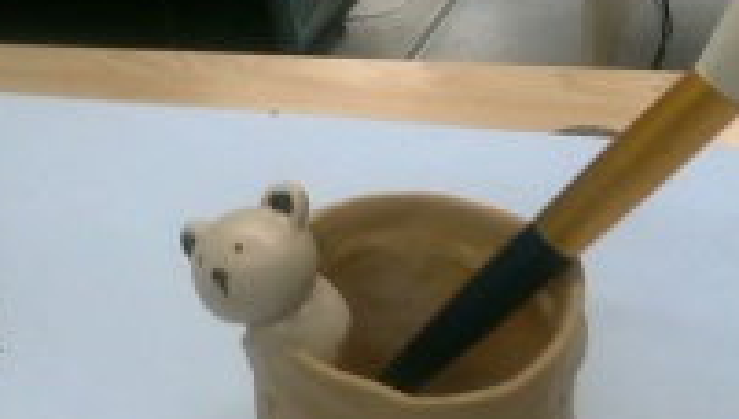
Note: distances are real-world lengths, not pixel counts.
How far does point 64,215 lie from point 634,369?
10.08 inches

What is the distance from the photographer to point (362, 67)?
19.18 inches

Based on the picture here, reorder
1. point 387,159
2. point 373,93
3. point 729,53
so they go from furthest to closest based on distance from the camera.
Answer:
point 373,93 → point 387,159 → point 729,53

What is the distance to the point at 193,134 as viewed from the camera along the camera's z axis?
1.348 feet

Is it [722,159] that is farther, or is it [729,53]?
[722,159]

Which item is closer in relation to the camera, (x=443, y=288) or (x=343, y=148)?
(x=443, y=288)

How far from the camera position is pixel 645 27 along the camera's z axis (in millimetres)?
1738

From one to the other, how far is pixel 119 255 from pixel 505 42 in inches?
69.99

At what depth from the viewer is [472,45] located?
6.617 feet

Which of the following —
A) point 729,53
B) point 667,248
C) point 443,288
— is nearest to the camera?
point 729,53

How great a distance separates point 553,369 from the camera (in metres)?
0.164

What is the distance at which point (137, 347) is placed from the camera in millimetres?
289

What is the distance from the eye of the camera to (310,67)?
1.626 feet

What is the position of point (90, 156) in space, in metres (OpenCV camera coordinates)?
(-0.145, -0.028, 0.407)

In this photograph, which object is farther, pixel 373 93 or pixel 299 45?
pixel 299 45

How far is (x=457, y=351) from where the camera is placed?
19.7 centimetres

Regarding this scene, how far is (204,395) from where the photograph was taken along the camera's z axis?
266 millimetres

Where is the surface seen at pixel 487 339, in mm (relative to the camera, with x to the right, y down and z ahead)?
(29, 32, 199)

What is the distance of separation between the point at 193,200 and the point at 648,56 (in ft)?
5.074

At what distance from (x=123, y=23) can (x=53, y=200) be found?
124.9 centimetres

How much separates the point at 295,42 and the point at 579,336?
1.651 meters

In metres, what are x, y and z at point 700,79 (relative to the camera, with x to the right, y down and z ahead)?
(0.063, -0.025, 0.157)

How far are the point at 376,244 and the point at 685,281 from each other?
12.4 centimetres
